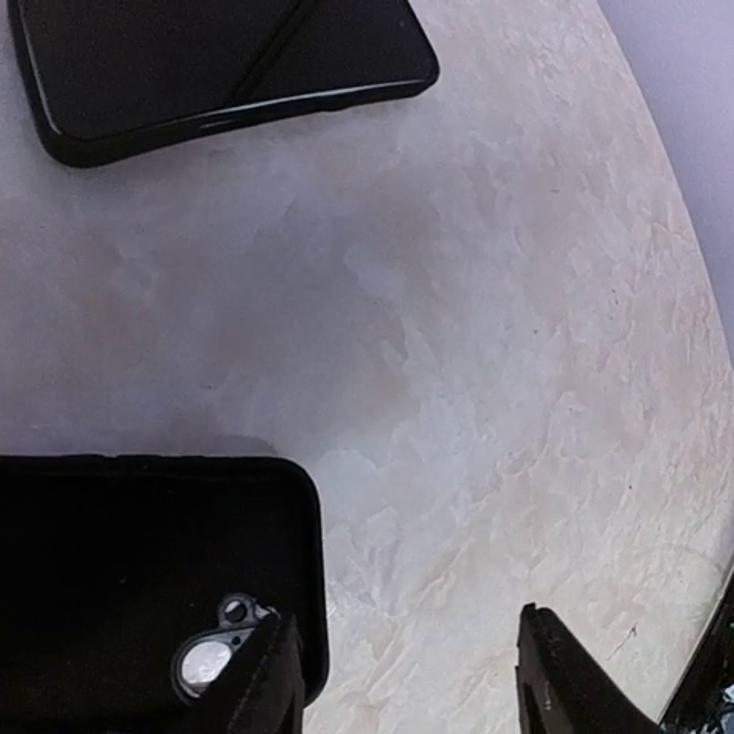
What is the two-direction offset between the gripper axis and the black case at (289,57)? Report lengths in m.
Answer: 0.037 metres to the left; 0.110 metres up
What advance is still needed to bring the fingertips level with the black case at (289,57)? Report lengths in m.
Answer: 0.119 metres
